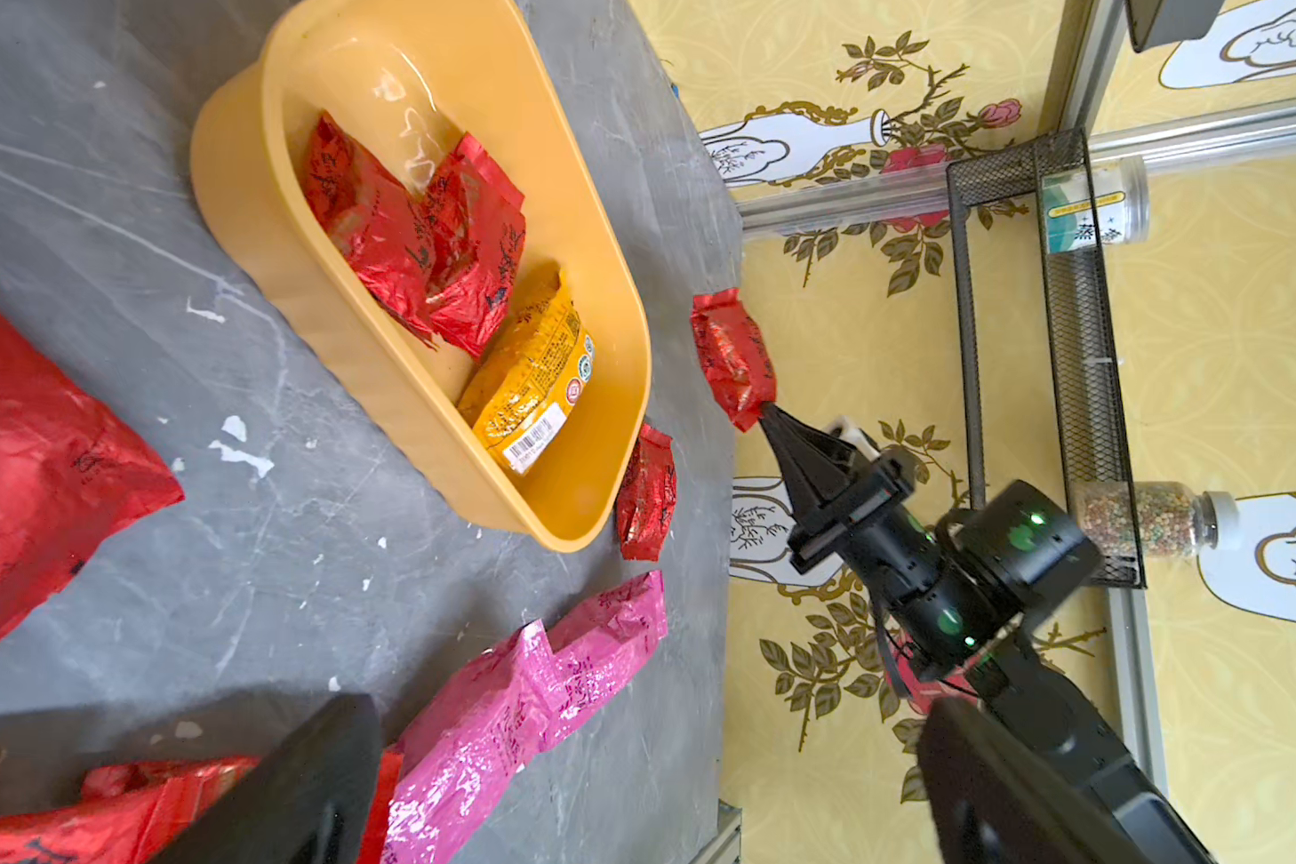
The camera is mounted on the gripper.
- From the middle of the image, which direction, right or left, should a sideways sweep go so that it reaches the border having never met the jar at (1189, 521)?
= left
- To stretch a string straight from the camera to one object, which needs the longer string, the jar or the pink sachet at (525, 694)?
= the jar
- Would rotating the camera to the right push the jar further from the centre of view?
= no
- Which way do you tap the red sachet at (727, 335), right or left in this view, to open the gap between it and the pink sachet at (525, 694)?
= right
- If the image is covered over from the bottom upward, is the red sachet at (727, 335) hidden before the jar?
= no
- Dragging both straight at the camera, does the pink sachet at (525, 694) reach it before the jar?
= yes
